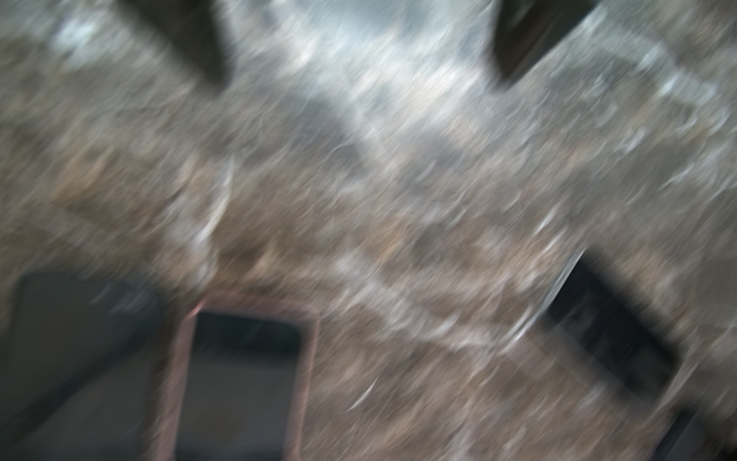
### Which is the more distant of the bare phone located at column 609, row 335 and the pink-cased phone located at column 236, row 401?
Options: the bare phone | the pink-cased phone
the bare phone

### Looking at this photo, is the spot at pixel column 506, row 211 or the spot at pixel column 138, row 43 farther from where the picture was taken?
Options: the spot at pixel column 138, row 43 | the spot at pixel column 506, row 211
the spot at pixel column 506, row 211

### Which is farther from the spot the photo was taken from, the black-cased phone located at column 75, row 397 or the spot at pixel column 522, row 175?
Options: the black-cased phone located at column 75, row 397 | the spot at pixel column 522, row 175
the spot at pixel column 522, row 175

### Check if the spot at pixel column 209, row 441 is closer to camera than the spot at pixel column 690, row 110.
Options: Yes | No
Yes

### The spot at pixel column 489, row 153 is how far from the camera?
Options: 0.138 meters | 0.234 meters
0.234 meters

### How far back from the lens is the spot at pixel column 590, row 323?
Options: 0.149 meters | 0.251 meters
0.251 meters

